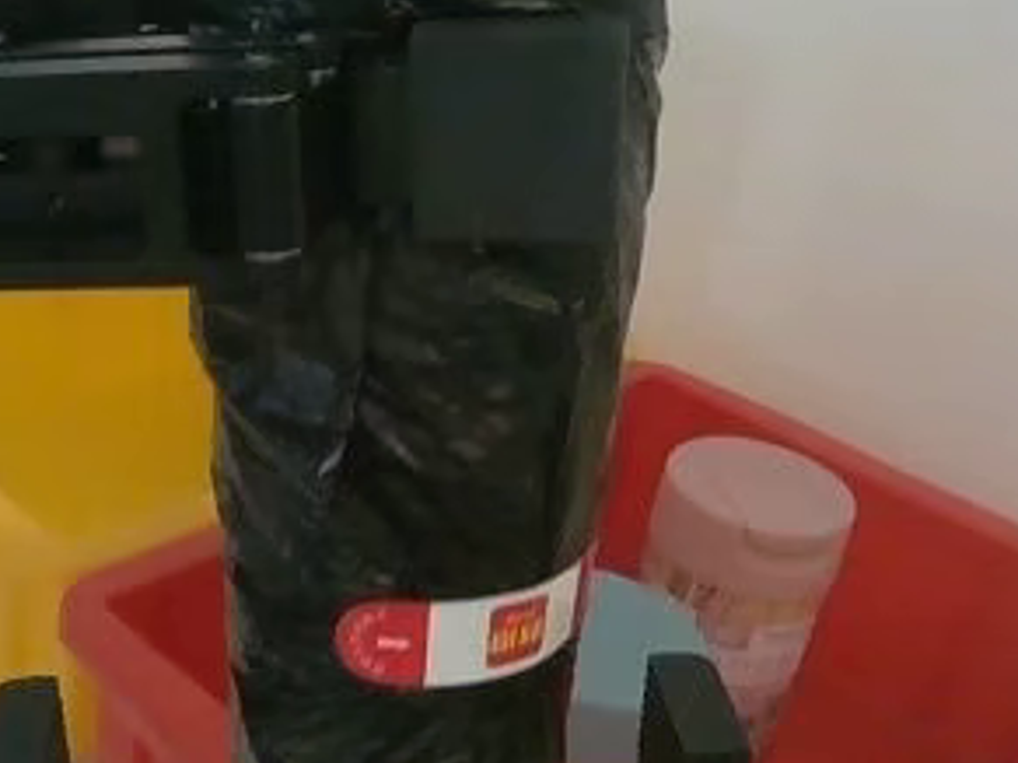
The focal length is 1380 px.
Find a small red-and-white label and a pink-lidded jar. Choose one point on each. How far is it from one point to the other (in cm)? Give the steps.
Small red-and-white label: at (460, 628), depth ≈ 13.5 cm
Pink-lidded jar: at (736, 558), depth ≈ 34.2 cm
Gap in the image plane ≈ 9.3 cm
Depth gap = 34.2 − 13.5 = 20.7 cm
Distance = √(gap in the image plane² + depth gap²) = √(9.3² + 20.7²) = 22.7 cm
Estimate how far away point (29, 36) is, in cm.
12.8
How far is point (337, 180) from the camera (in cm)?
11.5
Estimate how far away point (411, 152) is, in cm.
11.3
